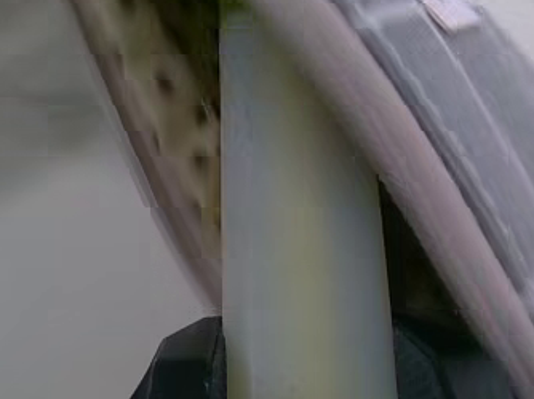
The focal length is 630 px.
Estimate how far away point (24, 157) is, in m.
0.139
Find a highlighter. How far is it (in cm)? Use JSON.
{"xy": [304, 316], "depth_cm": 8.4}
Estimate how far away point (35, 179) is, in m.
0.138
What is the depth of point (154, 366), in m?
0.075
